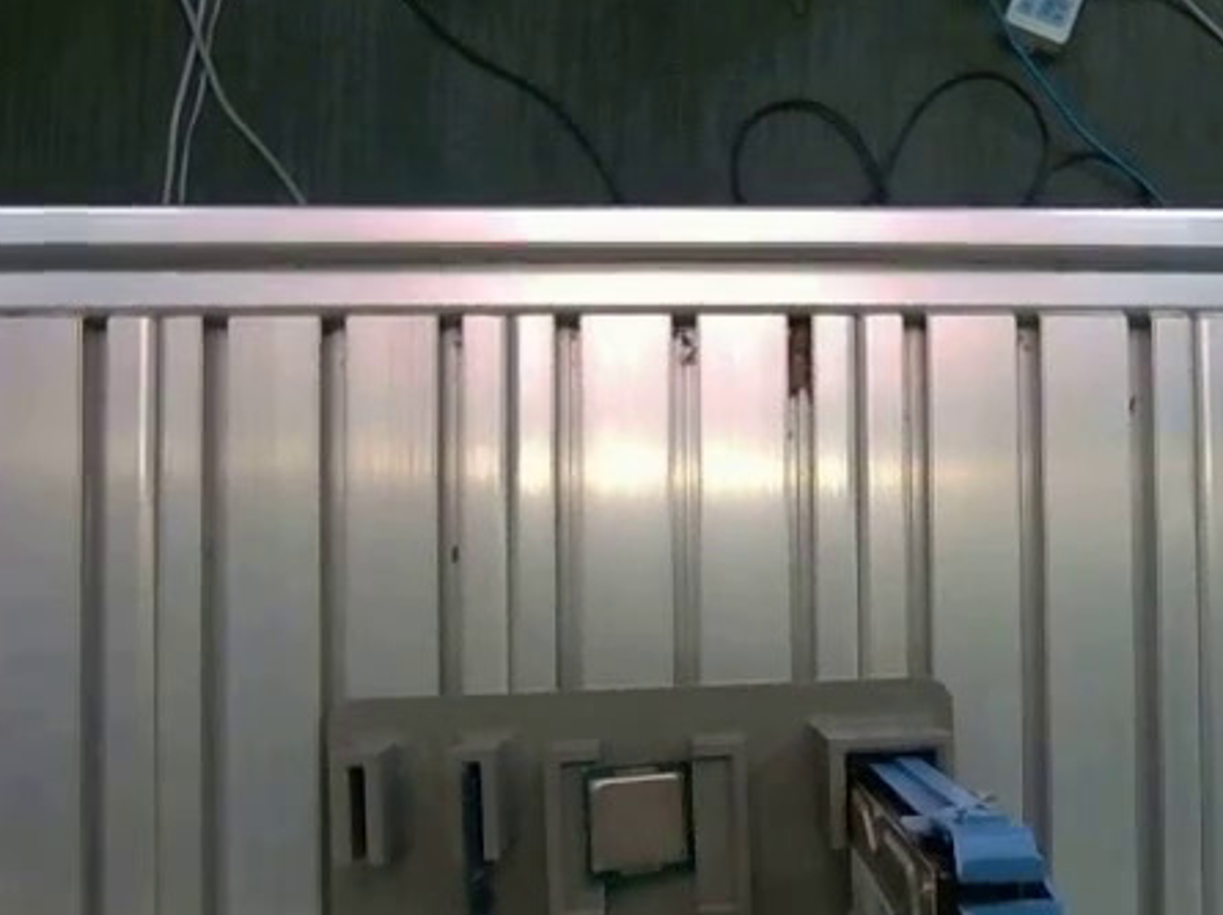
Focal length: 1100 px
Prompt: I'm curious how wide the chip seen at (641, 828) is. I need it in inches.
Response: 1.2 in wide.

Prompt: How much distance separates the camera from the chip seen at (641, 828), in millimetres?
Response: Its depth is about 352 mm.

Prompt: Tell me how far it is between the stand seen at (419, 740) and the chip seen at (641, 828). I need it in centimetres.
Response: 7.9 cm or so.

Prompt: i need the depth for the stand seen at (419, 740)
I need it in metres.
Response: Roughly 0.358 m.

